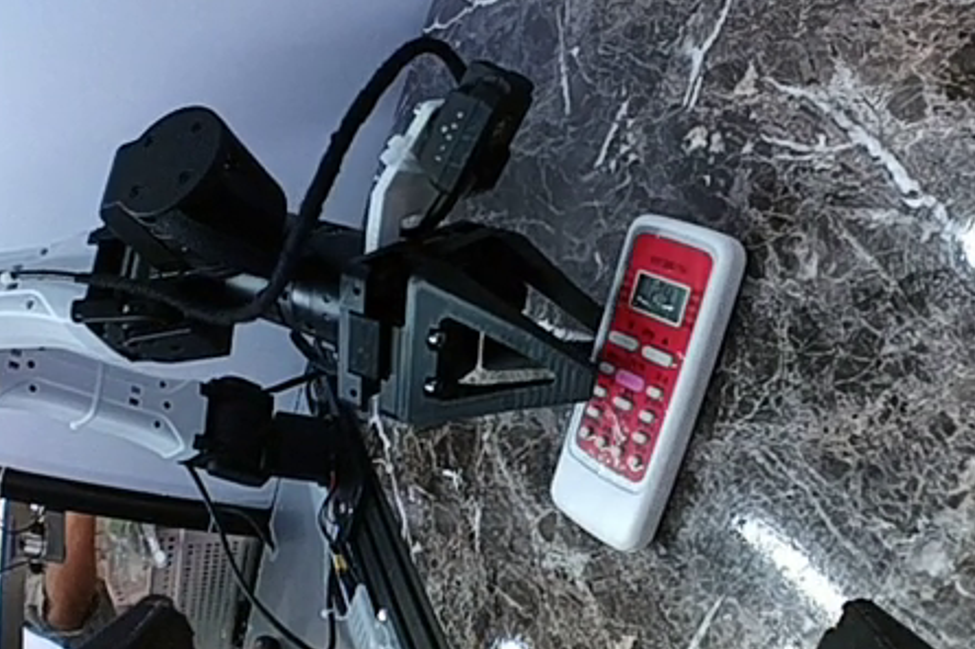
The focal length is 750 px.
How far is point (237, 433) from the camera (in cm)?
60.7
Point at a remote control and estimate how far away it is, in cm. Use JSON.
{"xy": [675, 286], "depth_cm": 28.7}
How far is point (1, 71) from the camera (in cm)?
63.7
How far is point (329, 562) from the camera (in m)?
0.648
